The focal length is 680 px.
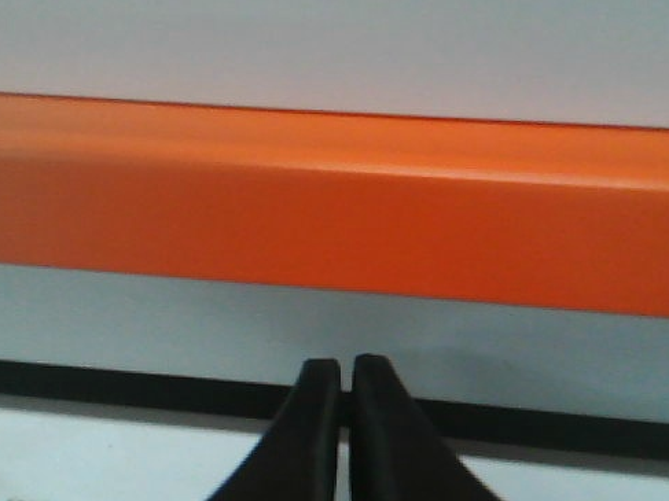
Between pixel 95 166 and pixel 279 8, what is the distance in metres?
0.042

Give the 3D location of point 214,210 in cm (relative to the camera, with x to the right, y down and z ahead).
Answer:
(-2.0, -0.7, 11.6)

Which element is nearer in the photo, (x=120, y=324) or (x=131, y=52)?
(x=131, y=52)

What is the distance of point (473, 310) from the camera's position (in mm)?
141

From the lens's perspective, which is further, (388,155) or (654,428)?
(654,428)

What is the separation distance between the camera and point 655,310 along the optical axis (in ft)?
0.366

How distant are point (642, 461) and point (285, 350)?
8.4 cm

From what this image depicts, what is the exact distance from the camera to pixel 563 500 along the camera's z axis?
0.145m

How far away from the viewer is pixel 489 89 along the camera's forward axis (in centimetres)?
11.9

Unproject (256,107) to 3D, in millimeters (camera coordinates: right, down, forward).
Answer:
(-15, -27, 128)

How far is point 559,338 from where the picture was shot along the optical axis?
0.465 ft

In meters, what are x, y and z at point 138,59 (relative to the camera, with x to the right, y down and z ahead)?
(-0.036, -0.036, 0.127)

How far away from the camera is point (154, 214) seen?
0.387 ft

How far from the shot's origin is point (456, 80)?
4.69 inches

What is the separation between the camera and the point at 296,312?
148 millimetres

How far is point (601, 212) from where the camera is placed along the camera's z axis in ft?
0.348

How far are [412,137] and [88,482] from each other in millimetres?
104

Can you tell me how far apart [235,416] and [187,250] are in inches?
2.38

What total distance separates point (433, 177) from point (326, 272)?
0.083 feet

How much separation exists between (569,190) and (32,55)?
0.330 feet

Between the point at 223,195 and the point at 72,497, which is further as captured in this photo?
the point at 72,497
